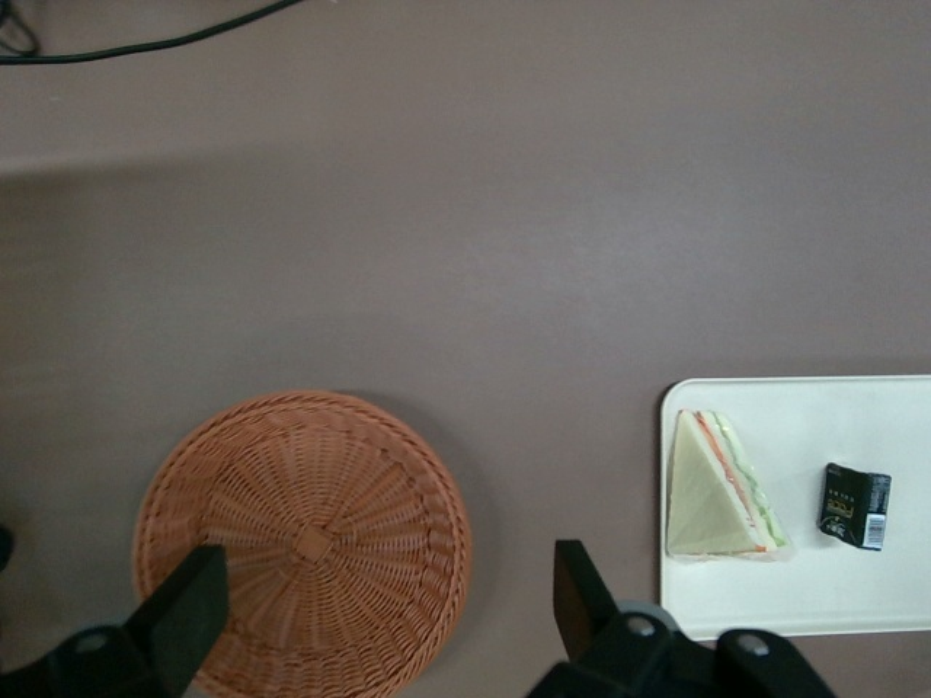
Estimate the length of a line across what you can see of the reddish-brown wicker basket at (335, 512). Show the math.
Physical span ≈ 29.0 cm
Edge pixels: (134, 544), (470, 544)
Apparent span = 470 - 134 = 336 px
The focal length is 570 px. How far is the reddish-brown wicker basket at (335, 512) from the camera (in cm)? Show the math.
Depth = focal length * physical span / apparent span = 570 * 29.0 / 336 = 49.2 cm
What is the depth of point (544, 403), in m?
0.56
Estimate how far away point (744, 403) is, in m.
0.57
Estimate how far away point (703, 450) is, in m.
0.54
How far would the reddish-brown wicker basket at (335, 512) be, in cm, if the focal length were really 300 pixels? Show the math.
Depth = focal length * physical span / apparent span = 300 * 29.0 / 336 = 25.9 cm
